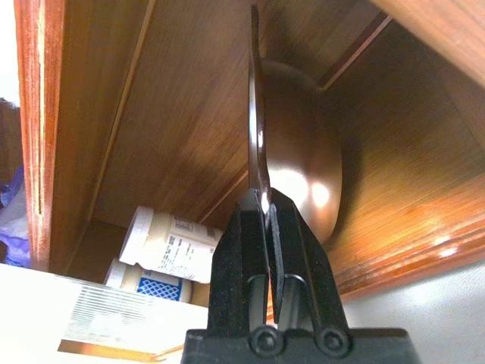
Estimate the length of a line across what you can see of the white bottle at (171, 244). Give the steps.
Real size ≈ 5.5 cm
Edges: (163, 272), (179, 218)
Apparent size = √((179 − 163)² + (272 − 218)²) = 56 px
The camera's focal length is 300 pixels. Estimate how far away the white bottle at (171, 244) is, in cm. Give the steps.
Depth = focal length × real size ÷ apparent size = 300 × 5.5 ÷ 56 = 29.5 cm
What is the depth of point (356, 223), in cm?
16.0
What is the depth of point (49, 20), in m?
0.080
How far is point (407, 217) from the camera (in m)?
0.135
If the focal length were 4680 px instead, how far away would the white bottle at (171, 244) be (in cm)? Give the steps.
Depth = focal length × real size ÷ apparent size = 4680 × 5.5 ÷ 56 = 459.6 cm
